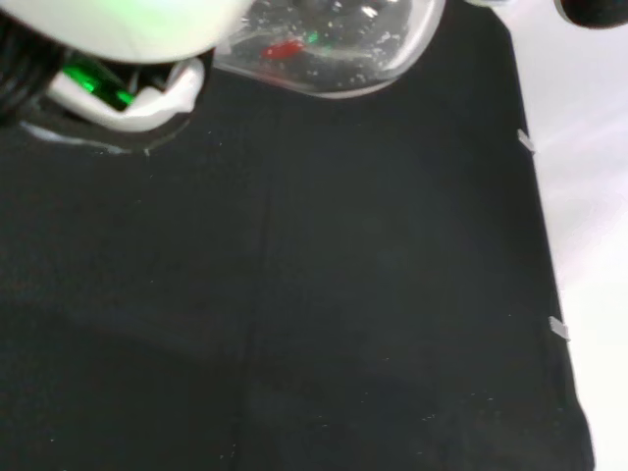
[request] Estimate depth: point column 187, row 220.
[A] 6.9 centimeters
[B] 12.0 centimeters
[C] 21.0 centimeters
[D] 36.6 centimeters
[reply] D
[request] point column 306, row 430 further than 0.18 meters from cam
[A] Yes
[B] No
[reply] A
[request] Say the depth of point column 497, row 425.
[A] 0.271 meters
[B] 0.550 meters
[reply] B
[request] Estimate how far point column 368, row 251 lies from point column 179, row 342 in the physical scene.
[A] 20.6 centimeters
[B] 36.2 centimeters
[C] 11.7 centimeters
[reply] A
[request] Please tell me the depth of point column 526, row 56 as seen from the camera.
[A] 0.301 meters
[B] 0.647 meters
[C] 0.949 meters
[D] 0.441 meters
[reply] C
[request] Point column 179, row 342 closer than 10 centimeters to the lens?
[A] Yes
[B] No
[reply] B
